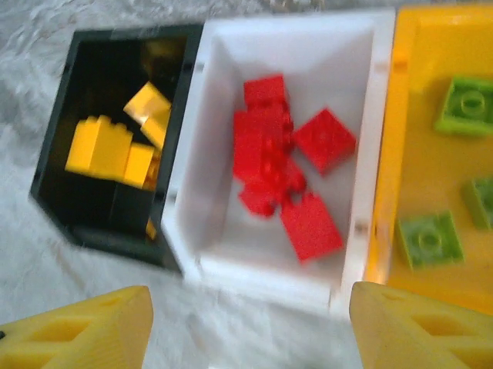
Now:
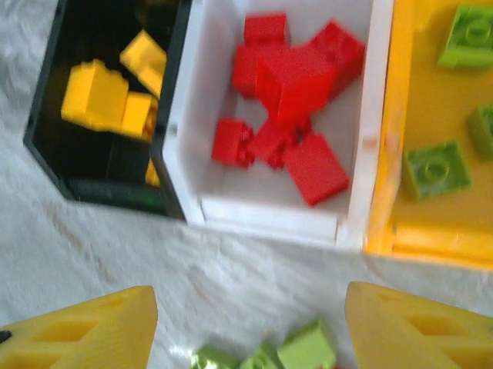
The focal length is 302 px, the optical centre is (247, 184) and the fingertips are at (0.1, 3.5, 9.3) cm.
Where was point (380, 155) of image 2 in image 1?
[370, 241]
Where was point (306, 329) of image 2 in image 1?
out of view
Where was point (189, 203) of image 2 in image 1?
[187, 262]
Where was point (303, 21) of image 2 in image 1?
[301, 85]
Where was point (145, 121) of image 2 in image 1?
[147, 172]
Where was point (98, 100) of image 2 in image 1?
[102, 154]
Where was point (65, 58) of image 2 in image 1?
[73, 106]
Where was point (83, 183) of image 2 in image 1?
[87, 232]
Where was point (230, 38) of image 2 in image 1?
[231, 98]
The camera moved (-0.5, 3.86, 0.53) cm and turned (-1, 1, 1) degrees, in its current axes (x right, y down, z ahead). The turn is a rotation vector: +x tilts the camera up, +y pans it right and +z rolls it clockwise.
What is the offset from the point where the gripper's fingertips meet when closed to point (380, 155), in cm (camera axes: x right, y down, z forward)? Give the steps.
In image 1: (370, 241)
Lens distortion: small
With the camera's turn undone = (370, 241) rotated by (1, -1, -1) degrees = (364, 233)
Disparity in y = 233 - 155 = 78 px
Pixels from centre = 233 - 184 = 49 px
Depth = (focal length · move down - pixels from centre · move ahead) / disparity = (302 · 3.86 - 49 · 0.53) / 78 = (1165.72 - 25.97) / 78 = 1139.75 / 78 = 14.6 cm
Right of the camera = (x - centre x) · depth / focal length = (380 - 247) · 14.6 / 302 = 6.4 cm
Down from the camera = (y - centre y) · depth / focal length = (155 - 184) · 14.6 / 302 = -1.4 cm
From the fingertips = (right, down, depth) - fingertips = (6.4, -1.4, 14.6) - (0.1, 3.5, 9.3) = (6.3, -4.9, 5.3) cm
Between the fingers? no
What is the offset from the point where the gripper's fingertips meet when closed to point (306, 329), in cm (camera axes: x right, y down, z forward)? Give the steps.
In image 1: out of view, so can't triangulate
Estimated depth ≈ 20.7 cm
Right of the camera = (x - centre x) · depth / focal length = (306 - 247) · 20.7 / 302 = 4.0 cm
Down from the camera = (y - centre y) · depth / focal length = (329 - 184) · 20.7 / 302 = 9.9 cm
From the fingertips = (right, down, depth) - fingertips = (4.0, 9.9, 20.7) - (0.1, 3.5, 9.3) = (3.9, 6.4, 11.4) cm
Between the fingers? no
